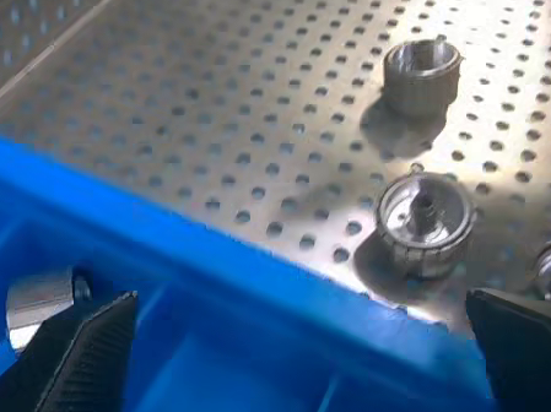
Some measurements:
The span of the metal roller located at 420,68 from edge to edge is 37mm.
Along the camera's viewing axis, the metal roller located at 420,68 is 244mm out.
